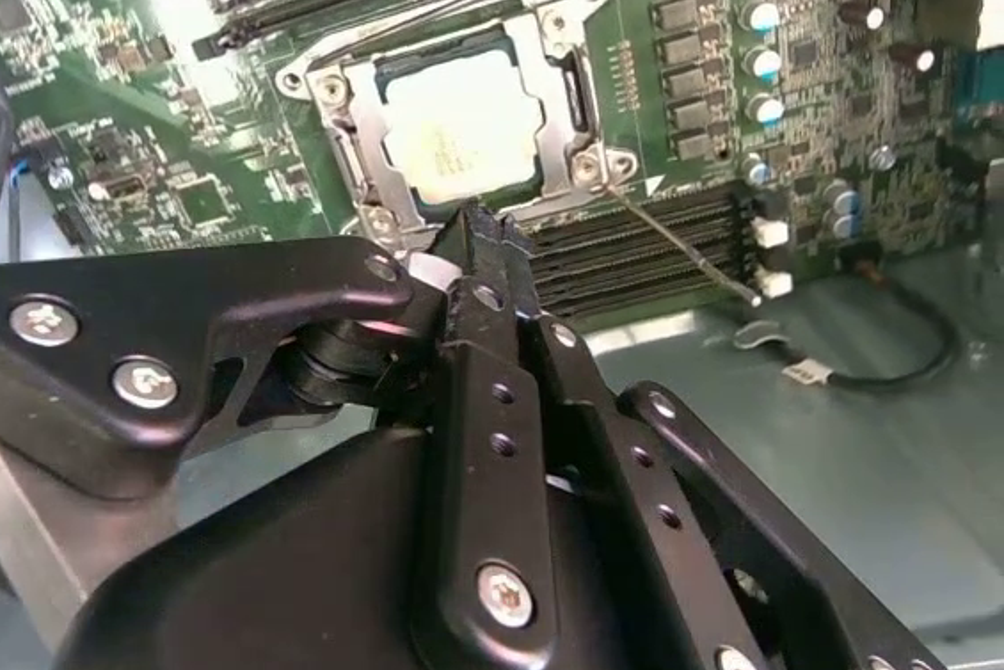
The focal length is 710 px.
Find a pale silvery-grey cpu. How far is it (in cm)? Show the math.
Pixel: (464, 134)
Endpoints: (386, 148), (539, 108)
Apparent size = √((539 − 386)² + (148 − 108)²) = 158 px
Real size ≈ 4.9 cm
Distance from the camera = focal length × real size ÷ apparent size = 710 × 4.9 ÷ 158 = 22.0 cm
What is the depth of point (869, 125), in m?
0.22
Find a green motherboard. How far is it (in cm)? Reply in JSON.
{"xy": [80, 96], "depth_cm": 22.2}
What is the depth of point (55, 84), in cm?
22.0
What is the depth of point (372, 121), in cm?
21.7
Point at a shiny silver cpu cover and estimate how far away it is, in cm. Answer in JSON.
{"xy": [354, 148], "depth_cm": 22.3}
